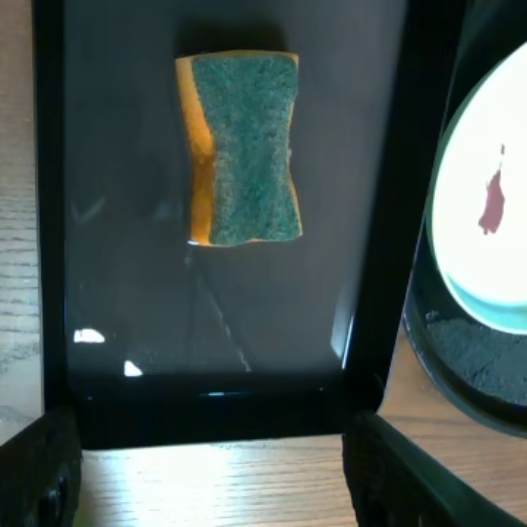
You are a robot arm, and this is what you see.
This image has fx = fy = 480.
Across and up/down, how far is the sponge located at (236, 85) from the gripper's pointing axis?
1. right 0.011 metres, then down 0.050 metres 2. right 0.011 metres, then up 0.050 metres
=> 2
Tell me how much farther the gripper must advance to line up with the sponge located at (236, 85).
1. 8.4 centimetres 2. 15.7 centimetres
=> 2
